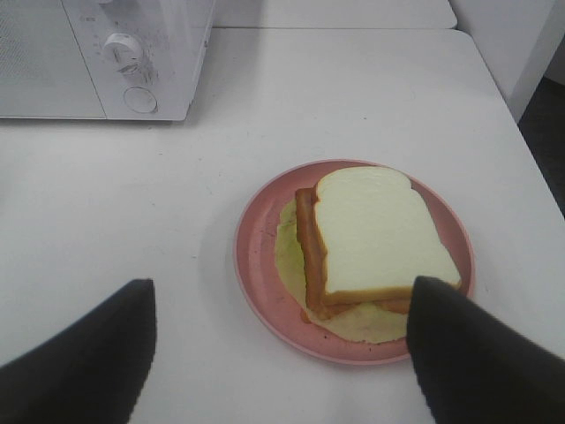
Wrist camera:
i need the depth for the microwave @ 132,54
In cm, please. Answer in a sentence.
From the viewpoint of this photo, the microwave @ 132,54 is 43.8 cm away.
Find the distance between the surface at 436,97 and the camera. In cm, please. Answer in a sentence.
Looking through the camera, the surface at 436,97 is about 57.9 cm away.
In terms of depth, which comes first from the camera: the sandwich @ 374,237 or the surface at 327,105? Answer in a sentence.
Of the sandwich @ 374,237 and the surface at 327,105, the one in front from the camera's view is the sandwich @ 374,237.
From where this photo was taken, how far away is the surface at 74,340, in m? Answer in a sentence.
The camera sees the surface at 74,340 at a depth of 0.084 m.
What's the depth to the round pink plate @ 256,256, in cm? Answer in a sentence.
Looking through the camera, the round pink plate @ 256,256 is about 39.9 cm away.
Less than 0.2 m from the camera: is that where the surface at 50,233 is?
No
